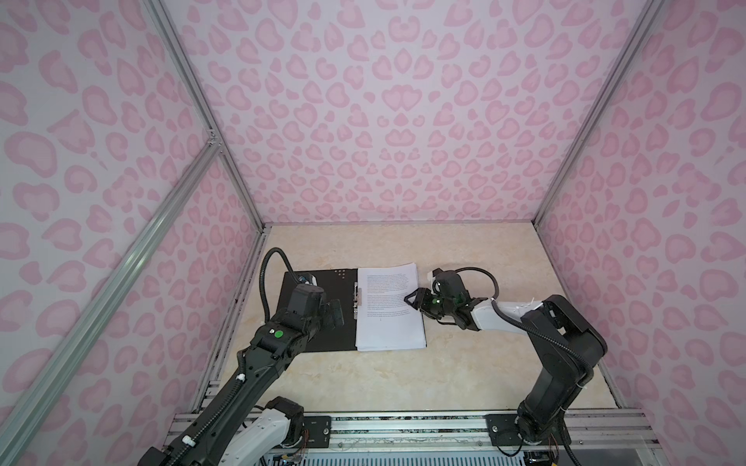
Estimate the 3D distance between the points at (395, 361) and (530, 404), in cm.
36.7
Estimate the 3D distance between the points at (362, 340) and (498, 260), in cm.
59.8
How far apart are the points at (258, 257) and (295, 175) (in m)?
0.356
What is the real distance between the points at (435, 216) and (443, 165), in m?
0.252
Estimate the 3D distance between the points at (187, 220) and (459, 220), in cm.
99.2
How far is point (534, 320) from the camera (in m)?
0.505
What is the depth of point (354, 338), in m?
0.899
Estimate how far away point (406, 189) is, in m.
1.145
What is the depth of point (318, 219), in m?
1.263
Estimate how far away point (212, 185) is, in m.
0.960
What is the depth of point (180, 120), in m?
0.810
